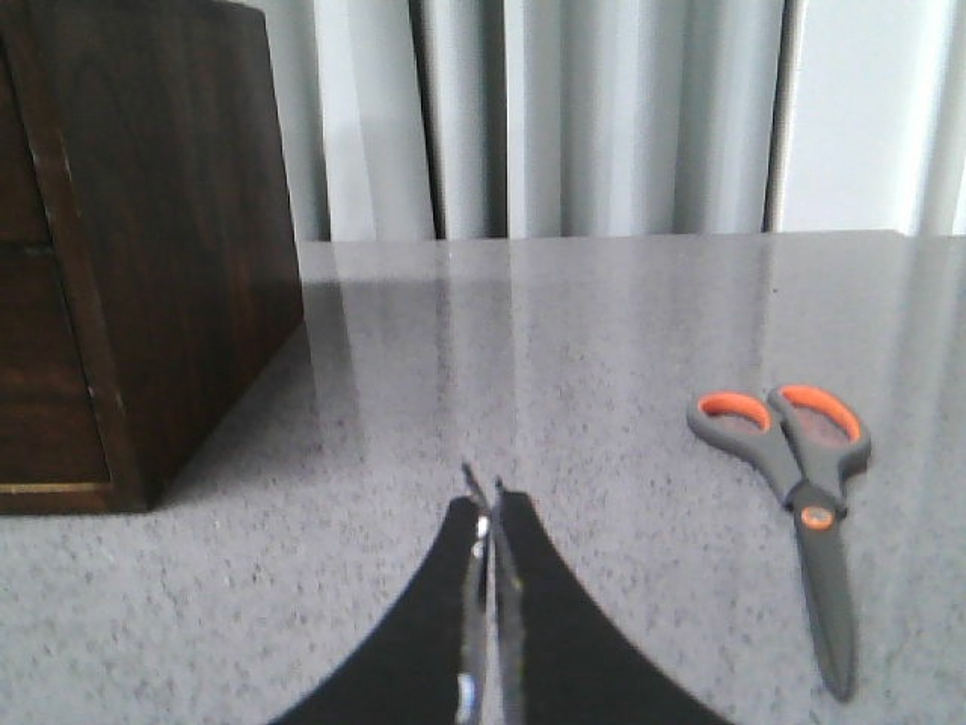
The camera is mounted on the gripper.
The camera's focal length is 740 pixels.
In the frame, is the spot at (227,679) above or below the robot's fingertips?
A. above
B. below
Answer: B
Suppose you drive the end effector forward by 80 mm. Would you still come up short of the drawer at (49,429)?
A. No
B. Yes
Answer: B
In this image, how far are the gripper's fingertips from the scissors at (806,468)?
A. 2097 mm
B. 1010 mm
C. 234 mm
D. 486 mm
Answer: C
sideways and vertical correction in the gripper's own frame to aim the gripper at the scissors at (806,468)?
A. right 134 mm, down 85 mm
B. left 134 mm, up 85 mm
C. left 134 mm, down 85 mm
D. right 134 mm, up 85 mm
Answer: A
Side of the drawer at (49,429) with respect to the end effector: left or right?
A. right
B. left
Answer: B
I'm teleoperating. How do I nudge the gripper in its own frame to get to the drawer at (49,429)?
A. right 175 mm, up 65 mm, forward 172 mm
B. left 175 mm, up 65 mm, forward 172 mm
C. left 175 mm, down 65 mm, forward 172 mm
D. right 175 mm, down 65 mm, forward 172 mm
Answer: C
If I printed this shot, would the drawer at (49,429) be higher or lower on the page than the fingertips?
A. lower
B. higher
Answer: B
